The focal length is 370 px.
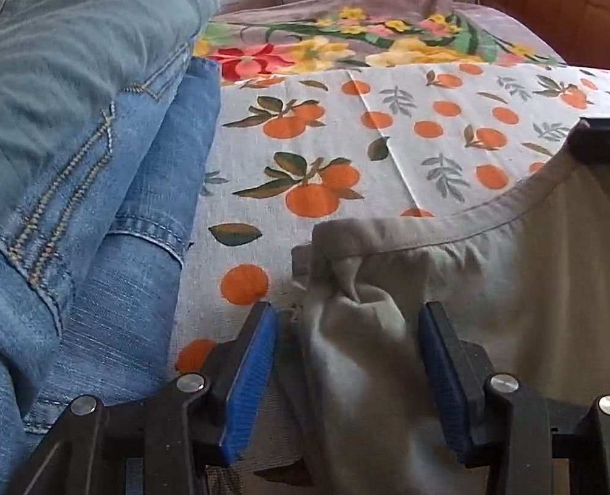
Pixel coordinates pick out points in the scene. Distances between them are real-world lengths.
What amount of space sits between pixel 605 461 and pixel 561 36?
1821 millimetres

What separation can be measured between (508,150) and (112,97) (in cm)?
21.7

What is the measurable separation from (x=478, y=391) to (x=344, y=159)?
159 millimetres

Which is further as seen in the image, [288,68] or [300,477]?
[288,68]

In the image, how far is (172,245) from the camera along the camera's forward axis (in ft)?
0.46

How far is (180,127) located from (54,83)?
0.331 ft

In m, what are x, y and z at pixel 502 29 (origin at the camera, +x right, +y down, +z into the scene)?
(0.623, -0.704, 0.942)

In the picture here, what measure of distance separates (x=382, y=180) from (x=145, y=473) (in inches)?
6.92

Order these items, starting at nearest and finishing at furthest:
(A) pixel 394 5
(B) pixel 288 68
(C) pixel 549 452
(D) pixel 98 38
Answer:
(C) pixel 549 452, (D) pixel 98 38, (B) pixel 288 68, (A) pixel 394 5

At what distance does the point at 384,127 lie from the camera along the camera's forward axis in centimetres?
22.5

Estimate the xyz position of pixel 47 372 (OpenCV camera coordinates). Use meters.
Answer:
(-0.065, 0.032, 0.074)

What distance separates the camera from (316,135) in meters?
0.22

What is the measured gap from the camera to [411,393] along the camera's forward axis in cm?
10.8

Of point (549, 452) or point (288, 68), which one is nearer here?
point (549, 452)

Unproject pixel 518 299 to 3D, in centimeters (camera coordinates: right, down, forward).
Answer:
(8.2, 2.2, 12.8)

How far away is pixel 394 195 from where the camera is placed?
189 mm

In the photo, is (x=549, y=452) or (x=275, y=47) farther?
(x=275, y=47)

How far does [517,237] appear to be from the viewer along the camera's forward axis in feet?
0.46

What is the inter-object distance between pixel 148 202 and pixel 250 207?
0.204 feet

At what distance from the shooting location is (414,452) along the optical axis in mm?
97

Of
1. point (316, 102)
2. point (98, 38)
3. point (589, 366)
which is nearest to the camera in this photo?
point (98, 38)

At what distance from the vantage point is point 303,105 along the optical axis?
0.803 feet

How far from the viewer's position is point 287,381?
130 mm
